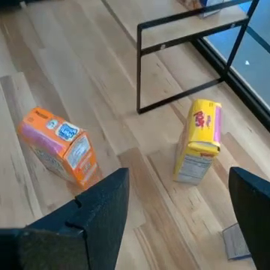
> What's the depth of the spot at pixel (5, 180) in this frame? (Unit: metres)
About 0.388 m from the camera.
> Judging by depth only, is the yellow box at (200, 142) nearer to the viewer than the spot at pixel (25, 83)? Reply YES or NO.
YES.
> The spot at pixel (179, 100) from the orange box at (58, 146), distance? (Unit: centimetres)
Roughly 27.3 cm in a straight line.
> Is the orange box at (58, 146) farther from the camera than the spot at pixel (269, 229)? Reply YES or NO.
YES.
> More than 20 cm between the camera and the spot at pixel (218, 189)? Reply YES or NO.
YES.
